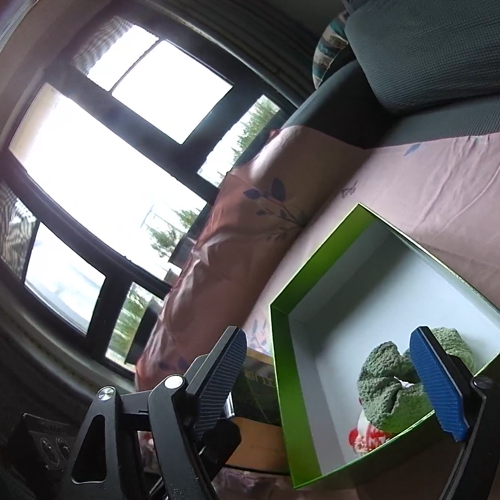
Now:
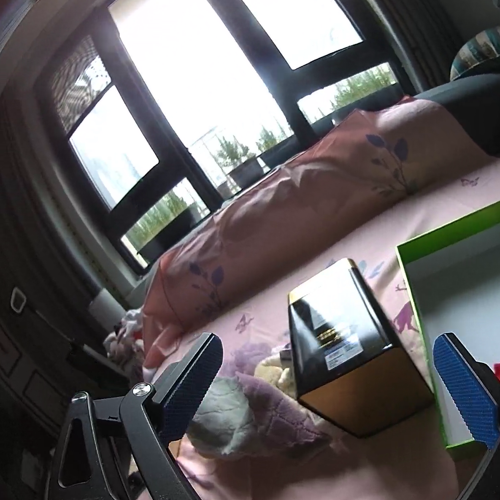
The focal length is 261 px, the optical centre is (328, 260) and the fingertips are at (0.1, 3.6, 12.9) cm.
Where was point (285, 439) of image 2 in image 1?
[240, 487]
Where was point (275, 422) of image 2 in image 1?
[228, 476]
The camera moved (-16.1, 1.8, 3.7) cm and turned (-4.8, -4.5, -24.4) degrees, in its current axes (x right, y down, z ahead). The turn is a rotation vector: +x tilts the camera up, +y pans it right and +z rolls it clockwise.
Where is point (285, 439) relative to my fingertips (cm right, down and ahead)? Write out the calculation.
Same point in image 1: (240, 487)
Lens distortion: too large to triangulate
Depth ≈ 22.8 cm
Right of the camera ≈ -4.6 cm
Down from the camera ≈ 19.1 cm
From the fingertips = (right, down, depth) - fingertips = (-4.6, 19.1, 22.8) - (0.1, 3.6, 12.9) = (-4.7, 15.5, 9.9) cm
Between the fingers? no
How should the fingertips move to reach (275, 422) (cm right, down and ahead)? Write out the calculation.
Same point in image 1: (228, 476)
Lens distortion: too large to triangulate
Depth ≈ 23.8 cm
Right of the camera ≈ -5.7 cm
Down from the camera ≈ 17.4 cm
From the fingertips = (right, down, depth) - fingertips = (-5.7, 17.4, 23.8) - (0.1, 3.6, 12.9) = (-5.8, 13.8, 10.9) cm
Between the fingers? no
